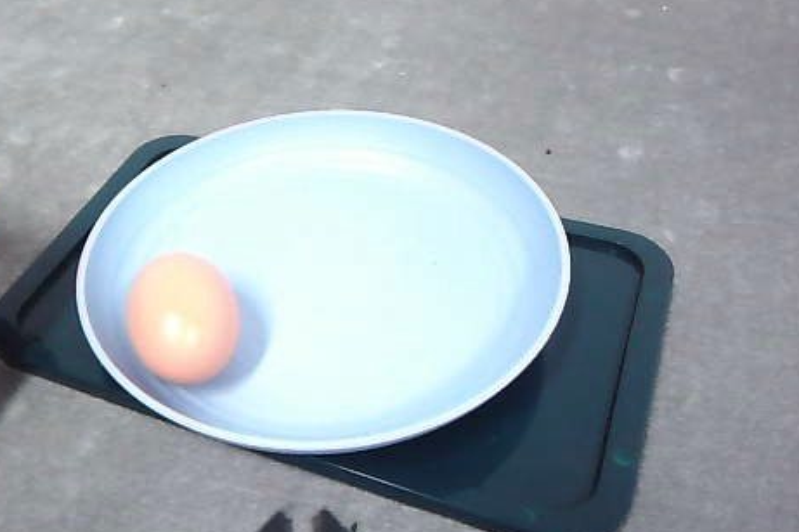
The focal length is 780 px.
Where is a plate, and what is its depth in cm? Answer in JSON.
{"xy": [394, 260], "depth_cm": 34.5}
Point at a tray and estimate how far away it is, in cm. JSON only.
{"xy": [536, 468], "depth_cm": 28.2}
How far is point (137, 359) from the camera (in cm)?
29.9
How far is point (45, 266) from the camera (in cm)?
35.6
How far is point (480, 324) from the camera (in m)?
0.316
